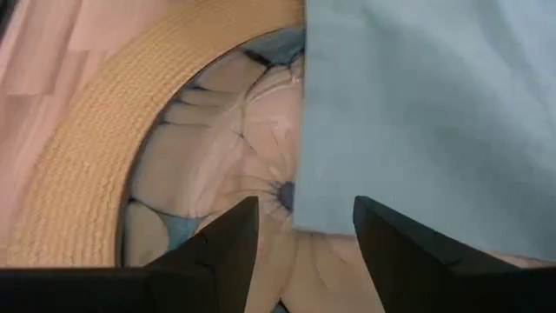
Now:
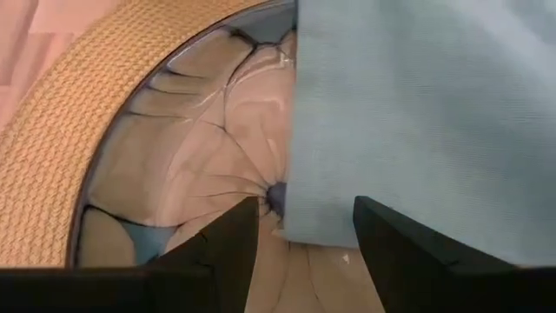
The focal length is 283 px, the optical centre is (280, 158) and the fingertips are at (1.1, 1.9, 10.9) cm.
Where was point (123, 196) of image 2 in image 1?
[160, 191]
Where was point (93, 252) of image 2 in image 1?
[134, 238]
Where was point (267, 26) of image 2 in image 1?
[279, 49]
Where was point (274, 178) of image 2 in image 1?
[284, 179]
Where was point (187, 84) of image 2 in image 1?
[212, 98]
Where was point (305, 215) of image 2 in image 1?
[310, 210]
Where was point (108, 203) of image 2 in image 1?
[147, 197]
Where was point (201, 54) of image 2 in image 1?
[223, 72]
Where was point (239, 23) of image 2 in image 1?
[255, 46]
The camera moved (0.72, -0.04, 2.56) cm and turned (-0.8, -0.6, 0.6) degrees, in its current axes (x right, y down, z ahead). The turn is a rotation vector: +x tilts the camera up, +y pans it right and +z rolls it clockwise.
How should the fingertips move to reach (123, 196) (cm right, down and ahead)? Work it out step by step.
Same point in image 1: (160, 191)
Lens distortion: small
Corrected for the turn = (160, 191) rotated by (0.8, 0.6, -0.6) degrees = (164, 188)
Shift in x = 164 − 123 = 41 px
Pixels from centre = 164 − 280 = -116 px
Depth = (focal length × move right − pixels from centre × move ahead) ÷ shift = (283 × 0.72 − (-116) × 2.56) ÷ 41 = (203.76 − (-296.96)) ÷ 41 = 500.72 ÷ 41 = 12.2 cm
Right of the camera = (x − centre x) × depth ÷ focal length = (123 − 280) × 12.2 ÷ 283 = -6.8 cm
Down from the camera = (y − centre y) × depth ÷ focal length = (196 − 158) × 12.2 ÷ 283 = 1.6 cm
Offset = (right, down, depth) − fingertips = (-6.8, 1.6, 12.2) − (1.1, 1.9, 10.9) = (-7.9, -0.3, 1.3) cm
If I closed now, would that point be between the fingertips? no
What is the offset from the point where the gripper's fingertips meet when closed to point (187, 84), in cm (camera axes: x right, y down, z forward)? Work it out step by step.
Same point in image 1: (212, 98)
Lens distortion: small
Corrected for the turn = (212, 98) rotated by (0.8, 0.6, -0.6) degrees = (214, 95)
Shift in x = 214 − 187 = 27 px
Pixels from centre = 214 − 280 = -66 px
Depth = (focal length × move right − pixels from centre × move ahead) ÷ shift = (283 × 0.72 − (-66) × 2.56) ÷ 27 = (203.76 − (-168.96)) ÷ 27 = 372.72 ÷ 27 = 13.8 cm
Right of the camera = (x − centre x) × depth ÷ focal length = (187 − 280) × 13.8 ÷ 283 = -4.5 cm
Down from the camera = (y − centre y) × depth ÷ focal length = (84 − 158) × 13.8 ÷ 283 = -3.6 cm
Offset = (right, down, depth) − fingertips = (-4.5, -3.6, 13.8) − (1.1, 1.9, 10.9) = (-5.6, -5.5, 2.9) cm
If I closed now, would that point be between the fingertips? no
